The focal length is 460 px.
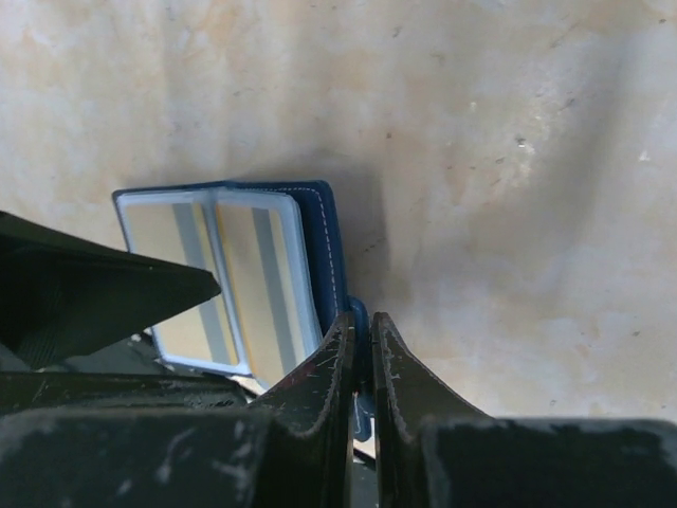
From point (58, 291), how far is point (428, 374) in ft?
0.474

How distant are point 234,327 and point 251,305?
2.1 cm

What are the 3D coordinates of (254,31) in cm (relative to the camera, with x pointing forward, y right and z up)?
(18.2, -3.3, 8.7)

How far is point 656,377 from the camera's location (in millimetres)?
137

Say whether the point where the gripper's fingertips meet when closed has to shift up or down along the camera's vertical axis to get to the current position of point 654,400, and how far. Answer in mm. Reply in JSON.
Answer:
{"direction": "down", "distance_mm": 27}

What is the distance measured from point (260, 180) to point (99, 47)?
113mm

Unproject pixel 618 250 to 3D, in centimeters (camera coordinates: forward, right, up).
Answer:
(13.3, 8.6, 0.1)

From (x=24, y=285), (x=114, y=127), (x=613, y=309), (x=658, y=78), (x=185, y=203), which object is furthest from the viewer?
(x=114, y=127)

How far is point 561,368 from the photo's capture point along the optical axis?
0.154 m

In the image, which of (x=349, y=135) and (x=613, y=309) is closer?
(x=613, y=309)

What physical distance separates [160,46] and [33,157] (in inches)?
5.56

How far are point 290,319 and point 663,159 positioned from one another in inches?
5.52

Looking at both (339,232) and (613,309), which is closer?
(613,309)

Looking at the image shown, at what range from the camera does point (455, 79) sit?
0.146 metres

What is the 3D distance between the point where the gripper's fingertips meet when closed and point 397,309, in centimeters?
3.9

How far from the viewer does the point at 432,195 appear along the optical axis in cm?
16.2

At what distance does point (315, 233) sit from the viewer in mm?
175

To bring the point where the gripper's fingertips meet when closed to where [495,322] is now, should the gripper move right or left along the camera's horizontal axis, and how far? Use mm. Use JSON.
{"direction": "right", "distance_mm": 48}

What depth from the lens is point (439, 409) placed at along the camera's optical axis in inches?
2.92

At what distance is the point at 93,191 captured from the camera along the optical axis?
0.274m

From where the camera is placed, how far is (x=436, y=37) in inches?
5.71

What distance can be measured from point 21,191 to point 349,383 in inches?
12.54

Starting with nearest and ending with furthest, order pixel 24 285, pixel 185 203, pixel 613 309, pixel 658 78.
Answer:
pixel 658 78 → pixel 613 309 → pixel 24 285 → pixel 185 203

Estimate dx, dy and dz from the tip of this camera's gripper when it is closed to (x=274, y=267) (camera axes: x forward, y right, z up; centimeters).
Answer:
(3.8, -3.5, 1.6)

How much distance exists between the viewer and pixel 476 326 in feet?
0.548

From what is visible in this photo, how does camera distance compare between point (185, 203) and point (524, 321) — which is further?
point (185, 203)

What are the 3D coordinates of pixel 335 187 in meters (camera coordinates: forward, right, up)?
(0.183, -0.001, 0.026)
